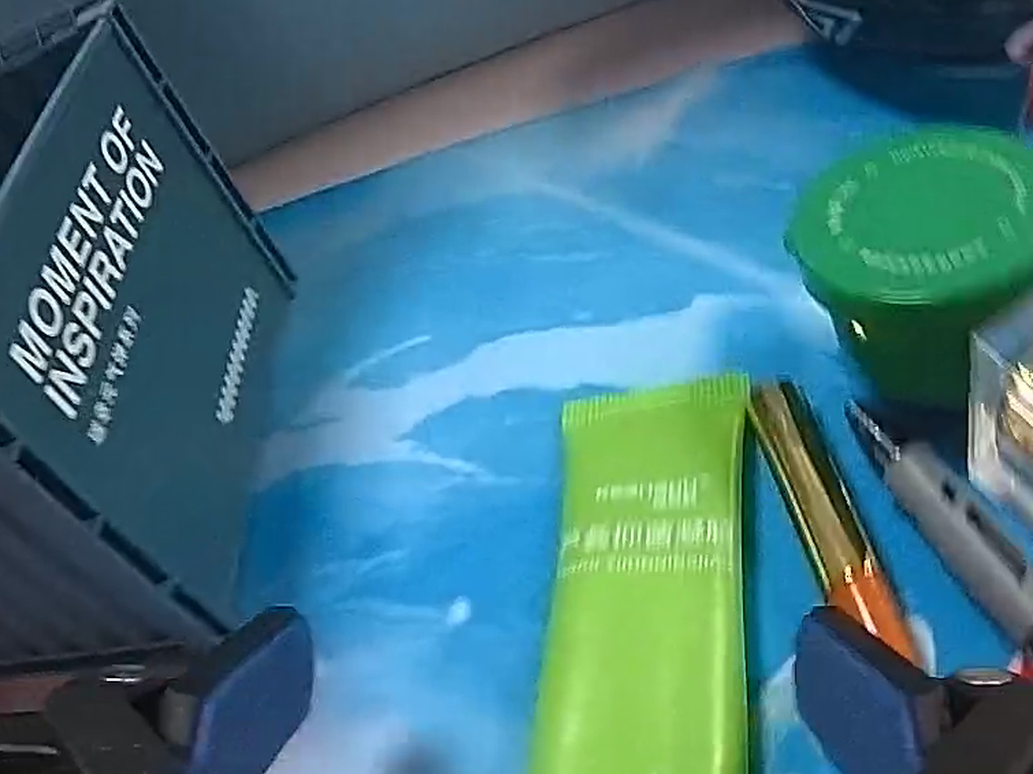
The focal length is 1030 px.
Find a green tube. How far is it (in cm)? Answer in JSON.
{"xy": [646, 637], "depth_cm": 16.0}
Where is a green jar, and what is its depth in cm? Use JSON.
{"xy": [926, 255], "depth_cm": 15.4}
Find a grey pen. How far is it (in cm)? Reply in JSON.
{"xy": [961, 528], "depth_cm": 15.5}
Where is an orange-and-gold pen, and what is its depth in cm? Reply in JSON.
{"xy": [824, 514], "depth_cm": 16.8}
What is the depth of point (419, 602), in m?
0.191
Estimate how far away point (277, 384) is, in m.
0.243
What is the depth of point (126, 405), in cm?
18.0
